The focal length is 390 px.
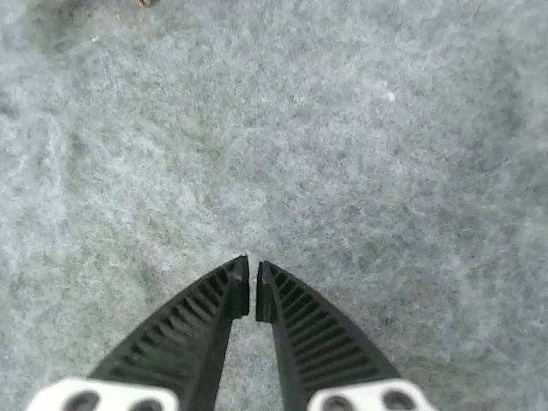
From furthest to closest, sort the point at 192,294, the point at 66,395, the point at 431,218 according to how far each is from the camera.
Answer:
the point at 431,218
the point at 192,294
the point at 66,395

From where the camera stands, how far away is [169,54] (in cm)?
15.0

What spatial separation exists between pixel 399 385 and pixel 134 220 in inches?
4.17

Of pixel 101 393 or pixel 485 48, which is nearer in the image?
pixel 101 393

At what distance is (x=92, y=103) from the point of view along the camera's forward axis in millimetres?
150

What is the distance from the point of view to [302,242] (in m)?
0.137

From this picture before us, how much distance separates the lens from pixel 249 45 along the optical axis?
0.486 ft

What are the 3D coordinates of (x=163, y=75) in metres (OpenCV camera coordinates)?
(-0.046, -0.050, 0.149)

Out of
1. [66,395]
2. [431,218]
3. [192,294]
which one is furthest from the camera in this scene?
[431,218]

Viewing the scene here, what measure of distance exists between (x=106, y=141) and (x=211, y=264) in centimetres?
6.2

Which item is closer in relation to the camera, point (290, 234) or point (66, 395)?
point (66, 395)

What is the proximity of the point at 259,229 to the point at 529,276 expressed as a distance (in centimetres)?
9.3

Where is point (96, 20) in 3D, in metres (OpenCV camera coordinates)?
(-0.075, -0.074, 0.155)

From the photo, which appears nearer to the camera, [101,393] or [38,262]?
[101,393]

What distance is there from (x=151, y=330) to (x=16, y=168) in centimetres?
10.1

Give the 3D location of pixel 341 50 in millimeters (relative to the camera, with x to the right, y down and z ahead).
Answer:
(22, -58, 146)

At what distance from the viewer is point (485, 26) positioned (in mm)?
142

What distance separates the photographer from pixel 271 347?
13.4 centimetres

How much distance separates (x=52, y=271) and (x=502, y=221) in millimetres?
161

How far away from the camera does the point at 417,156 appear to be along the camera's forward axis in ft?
0.455

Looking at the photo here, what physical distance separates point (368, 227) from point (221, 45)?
0.089 m

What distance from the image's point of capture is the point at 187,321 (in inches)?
3.84

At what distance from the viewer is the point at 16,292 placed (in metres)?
0.142
